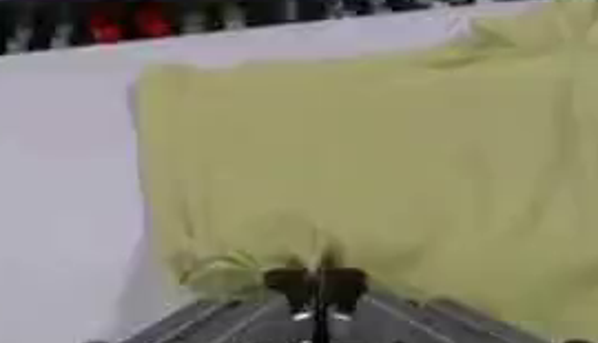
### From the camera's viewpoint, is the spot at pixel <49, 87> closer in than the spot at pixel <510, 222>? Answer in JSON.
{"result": false}

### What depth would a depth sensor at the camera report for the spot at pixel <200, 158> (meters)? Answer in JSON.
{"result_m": 0.454}

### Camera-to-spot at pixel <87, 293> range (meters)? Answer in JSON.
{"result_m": 0.350}

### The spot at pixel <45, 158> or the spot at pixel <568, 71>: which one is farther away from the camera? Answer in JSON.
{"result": "spot at pixel <568, 71>"}

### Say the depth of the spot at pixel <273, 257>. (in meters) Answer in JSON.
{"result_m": 0.372}

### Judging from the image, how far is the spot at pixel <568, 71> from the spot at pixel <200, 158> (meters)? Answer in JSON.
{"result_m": 0.289}

